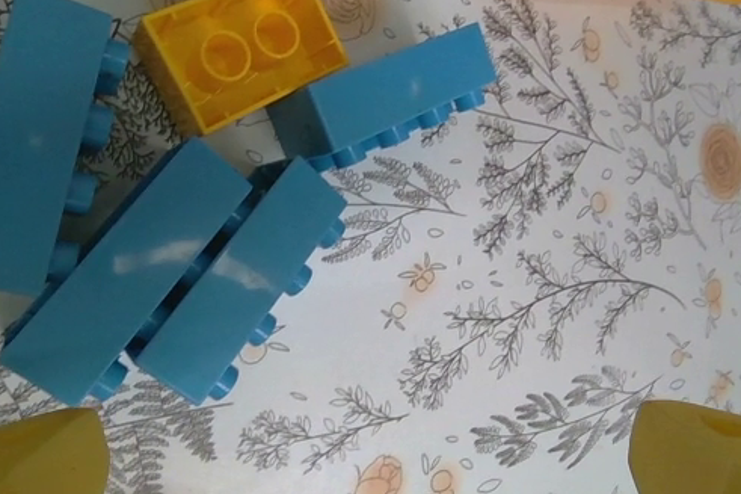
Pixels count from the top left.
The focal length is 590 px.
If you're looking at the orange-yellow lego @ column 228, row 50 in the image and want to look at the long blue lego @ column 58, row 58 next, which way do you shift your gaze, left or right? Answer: left
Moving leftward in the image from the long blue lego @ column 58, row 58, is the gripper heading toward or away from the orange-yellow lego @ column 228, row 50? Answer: away from
